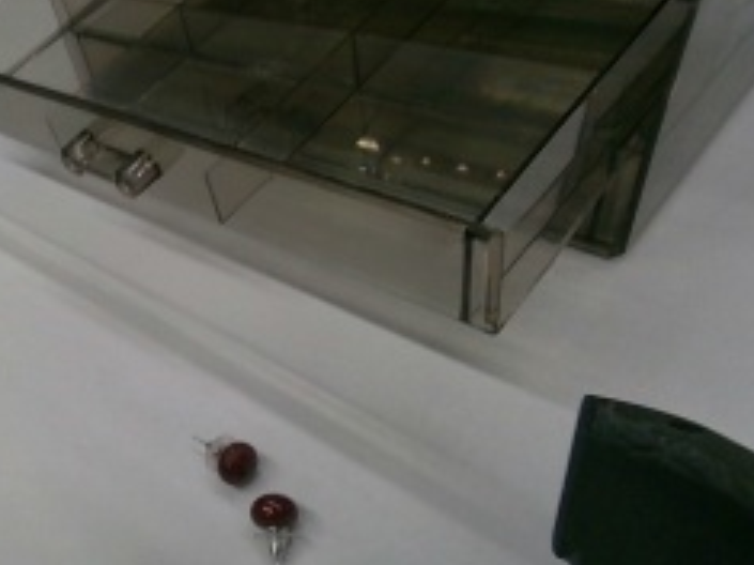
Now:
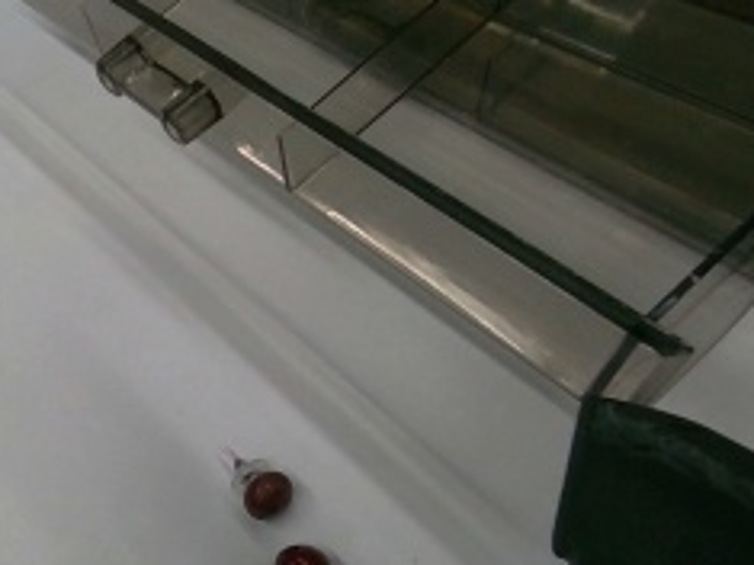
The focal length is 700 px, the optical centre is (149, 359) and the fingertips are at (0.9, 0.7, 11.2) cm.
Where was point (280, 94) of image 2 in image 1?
[207, 140]
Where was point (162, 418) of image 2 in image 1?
[140, 426]
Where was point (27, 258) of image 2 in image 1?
[13, 327]
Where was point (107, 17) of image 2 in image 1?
[66, 121]
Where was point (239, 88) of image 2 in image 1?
[173, 144]
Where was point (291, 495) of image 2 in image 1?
[256, 462]
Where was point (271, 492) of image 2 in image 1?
[237, 457]
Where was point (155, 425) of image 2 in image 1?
[135, 431]
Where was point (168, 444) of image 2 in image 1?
[147, 444]
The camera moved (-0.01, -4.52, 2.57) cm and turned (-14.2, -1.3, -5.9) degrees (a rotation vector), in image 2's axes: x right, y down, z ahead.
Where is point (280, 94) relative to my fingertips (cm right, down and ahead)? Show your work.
In image 1: (207, 140)
Lens distortion: small
Corrected for the turn = (207, 140) rotated by (14.2, 1.3, 5.9) degrees = (266, -62)
Shift in y = -62 - 94 = -156 px
Pixels from centre = -62 - 359 = -421 px
Depth = (focal length * move down - pixels from centre * move ahead) / shift = (700 * (-4.52) - (-421) * 2.57) / (-156) = (-3164 - (-1081.97)) / (-156) = -2082.03 / (-156) = 13.3 cm
Right of the camera = (x - centre x) * depth / focal length = (280 - 149) * 13.3 / 700 = 2.5 cm
Down from the camera = (y - centre y) * depth / focal length = (94 - 359) * 13.3 / 700 = -5.0 cm
From the fingertips = (right, down, depth) - fingertips = (2.5, -5.0, 13.3) - (0.9, 0.7, 11.2) = (1.6, -5.7, 2.1) cm
Between the fingers? no
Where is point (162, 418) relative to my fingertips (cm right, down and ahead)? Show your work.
In image 1: (140, 426)
Lens distortion: small
Corrected for the turn = (140, 426) rotated by (14.2, 1.3, 5.9) degrees = (158, 251)
Shift in y = 251 - 418 = -167 px
Pixels from centre = 251 - 359 = -108 px
Depth = (focal length * move down - pixels from centre * move ahead) / shift = (700 * (-4.52) - (-108) * 2.57) / (-167) = (-3164 - (-277.56)) / (-167) = -2886.44 / (-167) = 17.3 cm
Right of the camera = (x - centre x) * depth / focal length = (162 - 149) * 17.3 / 700 = 0.3 cm
Down from the camera = (y - centre y) * depth / focal length = (418 - 359) * 17.3 / 700 = 1.5 cm
From the fingertips = (right, down, depth) - fingertips = (0.3, 1.5, 17.3) - (0.9, 0.7, 11.2) = (-0.6, 0.8, 6.1) cm
Between the fingers? no
